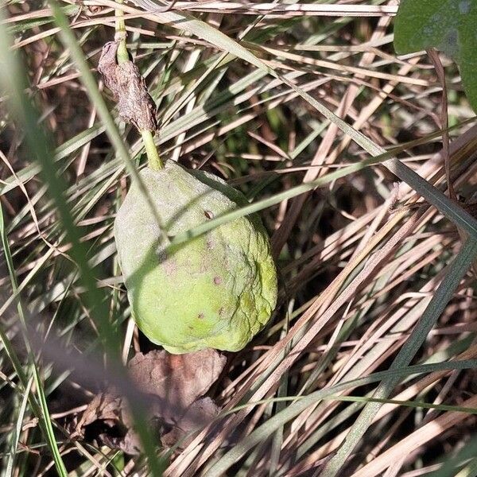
Could you figure out which of the fruit stem @ (151, 151) and the spot at (18, 159) is farther away? Answer in JSON.
=> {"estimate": "spot at (18, 159)"}
I want to know how far the green fruit @ (197, 267) is from the camera. Give it in meters. Answer in JSON.
=> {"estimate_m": 0.268}
Looking at this photo, what's the depth of the dead brown leaf @ (162, 395) (meters)? Answer in JSON.
=> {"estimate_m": 0.324}
what is distance of the spot at (474, 156) to the camera
Give it in meters. Answer in JSON.
=> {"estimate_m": 0.317}
